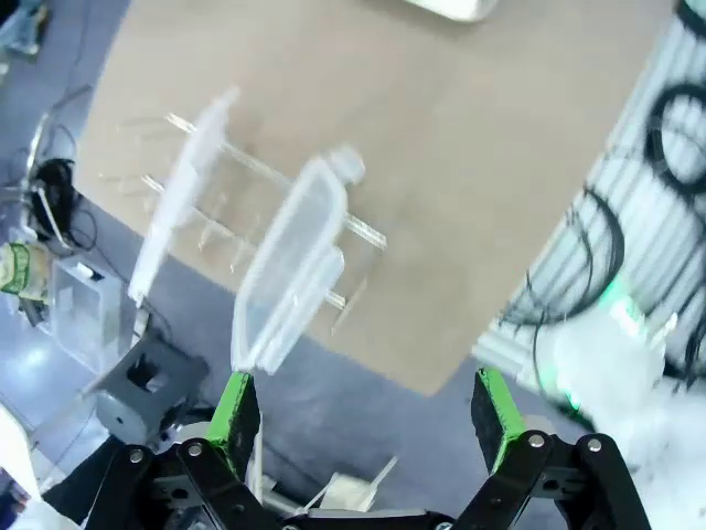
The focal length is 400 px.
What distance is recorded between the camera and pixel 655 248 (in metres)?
0.487

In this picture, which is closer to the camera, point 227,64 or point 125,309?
point 227,64

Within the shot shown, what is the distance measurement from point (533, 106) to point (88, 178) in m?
0.575

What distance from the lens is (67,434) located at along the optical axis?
2200 millimetres

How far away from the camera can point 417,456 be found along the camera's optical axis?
1628 millimetres

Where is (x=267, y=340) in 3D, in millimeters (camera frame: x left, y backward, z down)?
(68, -309, 59)

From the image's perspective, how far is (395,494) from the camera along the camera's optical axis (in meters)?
1.733

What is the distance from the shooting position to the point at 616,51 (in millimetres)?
312

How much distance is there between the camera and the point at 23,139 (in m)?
1.528

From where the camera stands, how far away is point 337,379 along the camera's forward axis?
156.7cm

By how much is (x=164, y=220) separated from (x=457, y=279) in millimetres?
300

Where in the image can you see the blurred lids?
(289, 266)

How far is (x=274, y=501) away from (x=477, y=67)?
201.2 centimetres

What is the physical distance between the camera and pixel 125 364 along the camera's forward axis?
1.500 m

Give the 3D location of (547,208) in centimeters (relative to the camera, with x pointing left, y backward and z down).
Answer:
(-20.3, -38.3, -6.0)

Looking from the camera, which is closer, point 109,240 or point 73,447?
point 109,240

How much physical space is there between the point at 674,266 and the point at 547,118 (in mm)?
365

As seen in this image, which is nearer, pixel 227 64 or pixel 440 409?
pixel 227 64
